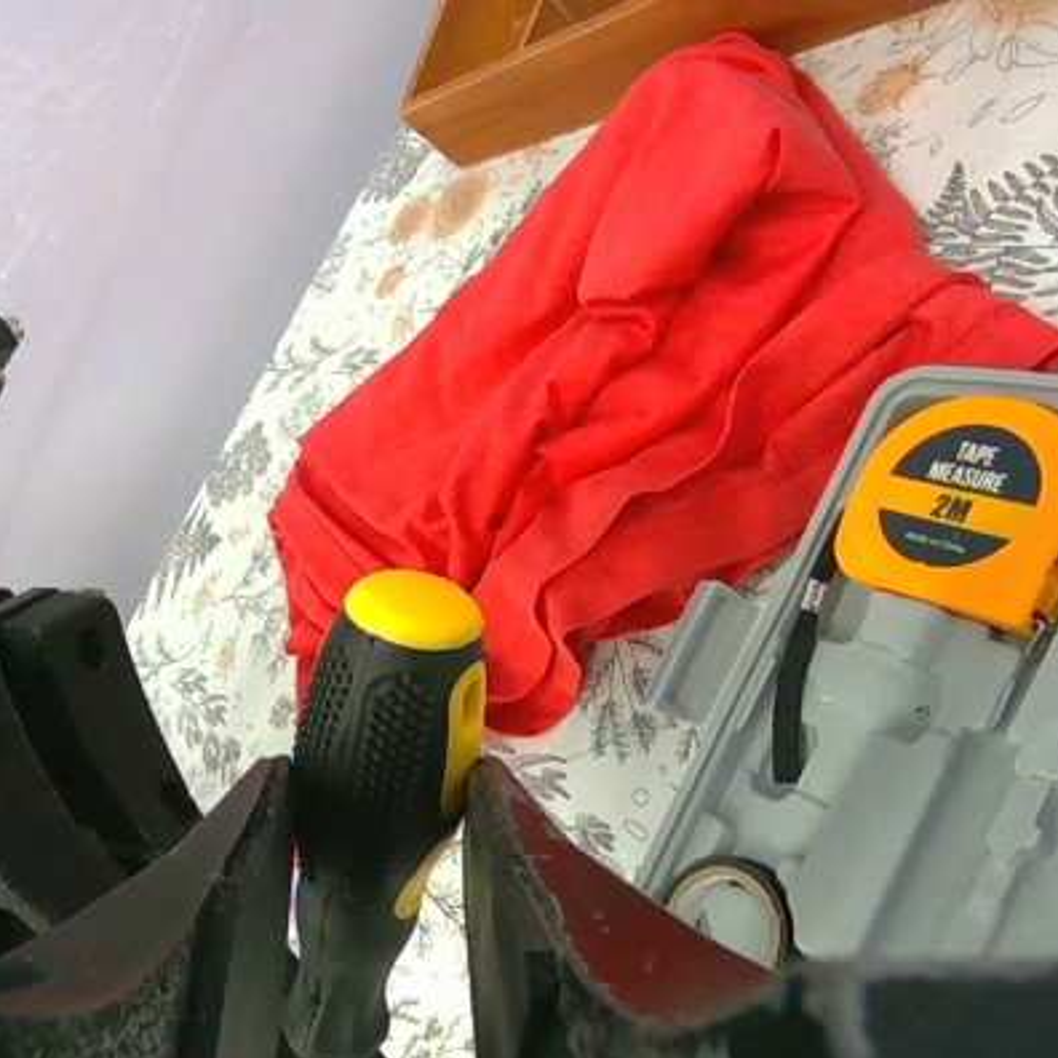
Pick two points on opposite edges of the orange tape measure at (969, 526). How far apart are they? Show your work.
Real size ≈ 5.8 cm
Edge pixels: (942, 608), (1012, 398)
Size in pixels = √((1012 − 942)² + (608 − 398)²) = 221 px
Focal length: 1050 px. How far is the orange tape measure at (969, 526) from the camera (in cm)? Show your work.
Distance from the camera = focal length × real size / size in pixels = 1050 × 5.8 / 221 = 27.6 cm
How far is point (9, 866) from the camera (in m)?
0.162
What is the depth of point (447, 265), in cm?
53.9
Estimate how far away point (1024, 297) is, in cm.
30.5
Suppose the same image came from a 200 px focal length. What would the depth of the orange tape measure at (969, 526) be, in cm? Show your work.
Distance from the camera = focal length × real size / size in pixels = 200 × 5.8 / 221 = 5.2 cm
